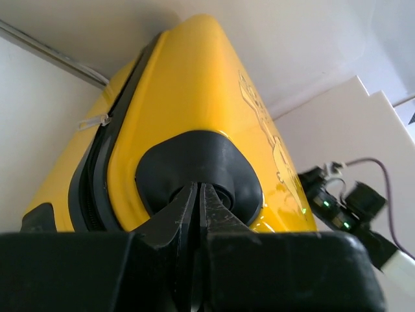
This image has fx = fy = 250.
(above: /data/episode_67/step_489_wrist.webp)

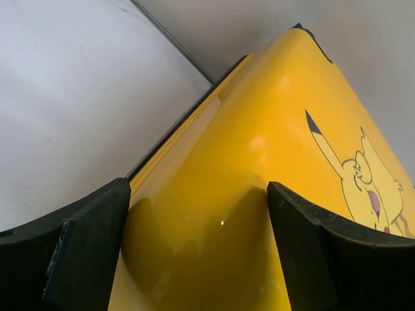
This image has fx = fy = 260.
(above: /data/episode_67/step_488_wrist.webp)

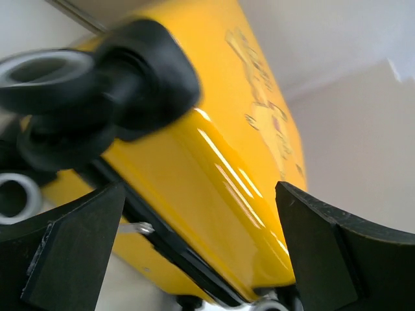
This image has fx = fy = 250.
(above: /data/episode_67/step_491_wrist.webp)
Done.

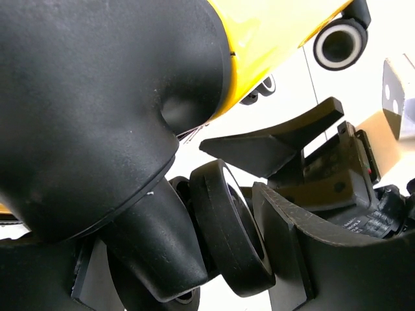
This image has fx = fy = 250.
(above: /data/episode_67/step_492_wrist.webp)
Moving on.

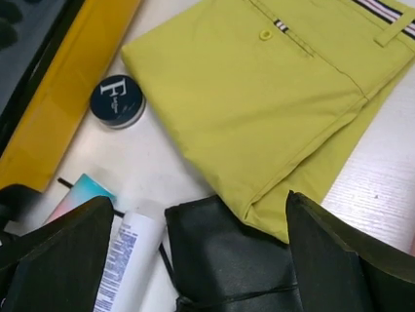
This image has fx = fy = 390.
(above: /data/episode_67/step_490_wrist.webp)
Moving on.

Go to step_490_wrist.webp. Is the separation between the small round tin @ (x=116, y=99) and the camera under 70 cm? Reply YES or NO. YES
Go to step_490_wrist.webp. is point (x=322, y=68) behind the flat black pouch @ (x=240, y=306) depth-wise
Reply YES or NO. YES
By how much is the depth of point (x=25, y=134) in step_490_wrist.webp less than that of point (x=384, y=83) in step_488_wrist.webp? 8.9 cm
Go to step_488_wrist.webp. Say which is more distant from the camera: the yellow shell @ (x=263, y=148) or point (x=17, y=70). point (x=17, y=70)
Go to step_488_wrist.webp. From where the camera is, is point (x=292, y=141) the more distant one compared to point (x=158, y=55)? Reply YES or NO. NO
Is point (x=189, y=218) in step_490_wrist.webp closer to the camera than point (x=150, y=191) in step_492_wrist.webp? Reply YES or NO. NO
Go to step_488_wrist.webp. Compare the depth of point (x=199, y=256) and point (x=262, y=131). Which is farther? point (x=262, y=131)
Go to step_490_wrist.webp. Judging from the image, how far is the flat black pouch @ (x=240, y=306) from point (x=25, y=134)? 27.0 cm
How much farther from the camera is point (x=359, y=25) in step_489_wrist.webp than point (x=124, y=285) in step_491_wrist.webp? 26.6 cm
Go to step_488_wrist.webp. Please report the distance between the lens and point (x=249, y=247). 12.8 cm
